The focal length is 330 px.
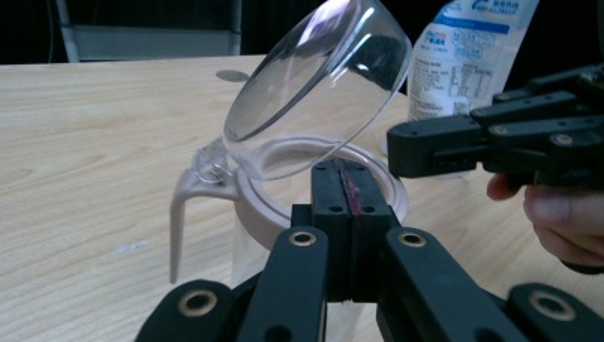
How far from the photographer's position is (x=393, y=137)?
0.148 m

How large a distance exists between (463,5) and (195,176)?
26.5cm

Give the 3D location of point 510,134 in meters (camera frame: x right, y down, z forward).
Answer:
(0.087, -0.015, 0.133)

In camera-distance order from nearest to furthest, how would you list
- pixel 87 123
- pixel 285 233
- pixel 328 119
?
pixel 285 233 < pixel 328 119 < pixel 87 123

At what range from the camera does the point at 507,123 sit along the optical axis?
0.149 m

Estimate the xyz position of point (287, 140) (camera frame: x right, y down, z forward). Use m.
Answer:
(-0.005, -0.009, 0.100)

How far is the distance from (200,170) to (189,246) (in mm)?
104

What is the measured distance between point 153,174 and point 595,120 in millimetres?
284

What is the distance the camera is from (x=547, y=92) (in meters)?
0.161

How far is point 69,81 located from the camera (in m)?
0.382

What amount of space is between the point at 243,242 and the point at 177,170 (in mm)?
156

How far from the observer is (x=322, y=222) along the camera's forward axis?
8.1 centimetres

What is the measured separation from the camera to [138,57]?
4.924 ft

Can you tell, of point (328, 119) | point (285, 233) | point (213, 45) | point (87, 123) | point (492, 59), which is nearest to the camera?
point (285, 233)

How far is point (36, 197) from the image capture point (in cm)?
23.2

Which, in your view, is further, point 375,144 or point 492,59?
point 375,144

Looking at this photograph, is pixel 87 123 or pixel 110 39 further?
pixel 110 39

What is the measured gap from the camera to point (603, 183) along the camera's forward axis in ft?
0.419

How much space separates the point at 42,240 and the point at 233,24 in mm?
1712

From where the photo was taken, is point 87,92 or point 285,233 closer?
point 285,233

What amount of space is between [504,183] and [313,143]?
0.128m

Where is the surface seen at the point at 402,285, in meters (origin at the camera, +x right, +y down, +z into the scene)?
(0.019, 0.022, 0.063)

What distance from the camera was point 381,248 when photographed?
0.075 metres
